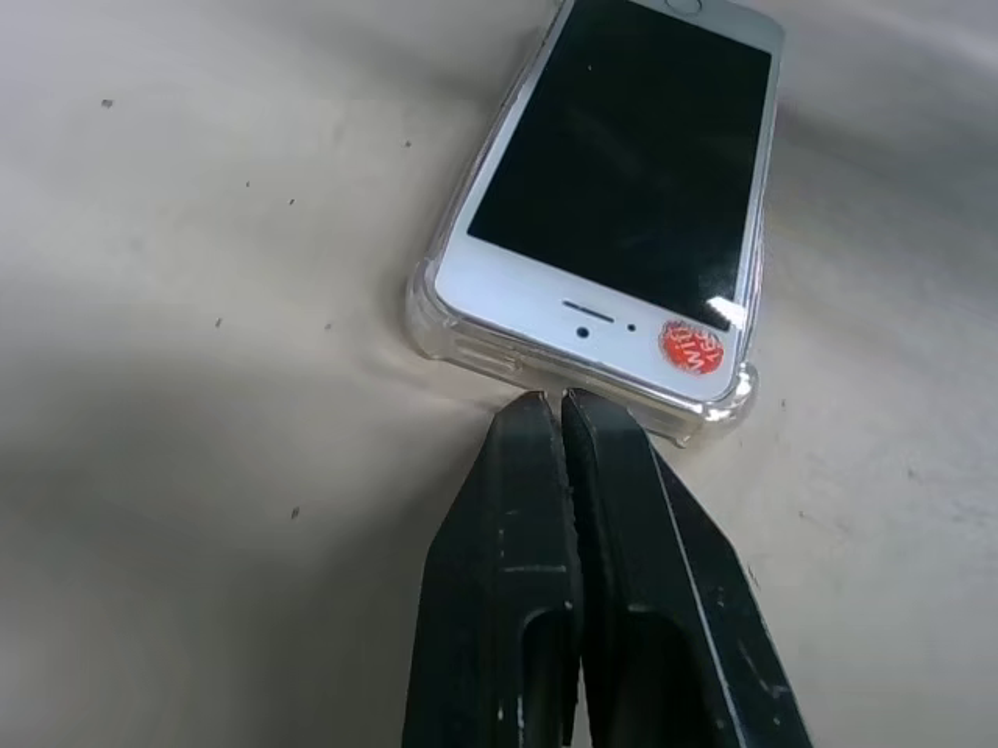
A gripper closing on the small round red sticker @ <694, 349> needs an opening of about 1.1 cm.
